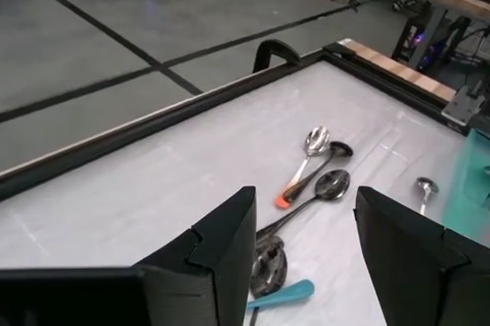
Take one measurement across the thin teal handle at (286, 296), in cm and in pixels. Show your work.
Actual size ≈ 5.8 cm
Endpoints: (261, 307), (314, 285)
Size in the image = √((314 − 261)² + (307 − 285)²) = 57 px
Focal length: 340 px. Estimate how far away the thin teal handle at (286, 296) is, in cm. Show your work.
Distance from the camera = focal length × actual size / size in the image = 340 × 5.8 / 57 = 34.6 cm
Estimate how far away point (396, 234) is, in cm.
7.6
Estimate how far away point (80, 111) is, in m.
1.72
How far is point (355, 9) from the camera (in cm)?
380.5
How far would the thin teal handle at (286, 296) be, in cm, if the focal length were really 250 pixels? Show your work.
Distance from the camera = focal length × actual size / size in the image = 250 × 5.8 / 57 = 25.4 cm
